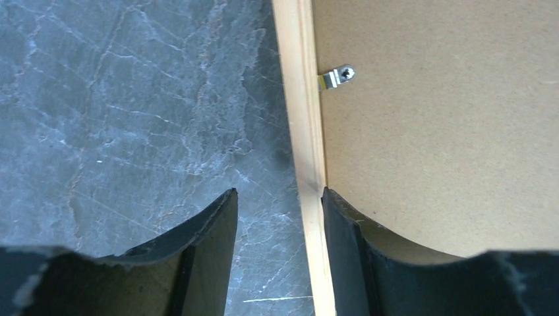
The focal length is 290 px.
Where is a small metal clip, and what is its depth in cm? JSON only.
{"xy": [340, 75], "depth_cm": 13.6}
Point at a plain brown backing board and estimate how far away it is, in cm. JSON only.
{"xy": [441, 118], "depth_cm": 14.3}
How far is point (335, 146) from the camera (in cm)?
15.6
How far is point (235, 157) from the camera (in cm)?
17.3
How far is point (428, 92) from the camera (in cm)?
13.7
